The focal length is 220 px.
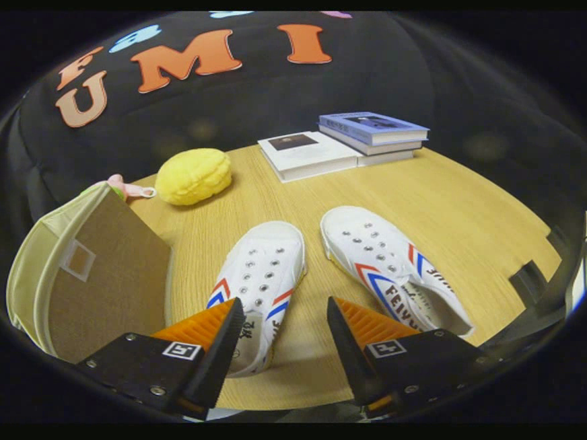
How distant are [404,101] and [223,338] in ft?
3.23

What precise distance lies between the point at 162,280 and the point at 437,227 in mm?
384

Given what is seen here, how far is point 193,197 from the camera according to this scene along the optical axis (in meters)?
0.36

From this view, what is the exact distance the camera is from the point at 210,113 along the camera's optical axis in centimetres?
59.4

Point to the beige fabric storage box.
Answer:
(85, 272)

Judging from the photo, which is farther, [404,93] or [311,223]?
[404,93]

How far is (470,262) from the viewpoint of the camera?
0.21 meters

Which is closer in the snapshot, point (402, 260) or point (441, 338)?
point (441, 338)

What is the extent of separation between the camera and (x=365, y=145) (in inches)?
16.37

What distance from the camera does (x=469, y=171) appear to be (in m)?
0.41

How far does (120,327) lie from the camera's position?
121mm

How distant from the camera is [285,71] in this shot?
0.55 meters

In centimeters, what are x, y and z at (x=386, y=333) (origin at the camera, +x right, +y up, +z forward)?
(4.6, -6.3, 8.8)

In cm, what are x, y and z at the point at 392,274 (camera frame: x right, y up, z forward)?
(9.2, -5.6, 18.3)

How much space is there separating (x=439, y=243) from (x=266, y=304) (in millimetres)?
237

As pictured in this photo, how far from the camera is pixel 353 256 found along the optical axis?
20.8 cm

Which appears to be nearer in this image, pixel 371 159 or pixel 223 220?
pixel 223 220

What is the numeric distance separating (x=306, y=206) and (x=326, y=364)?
257mm
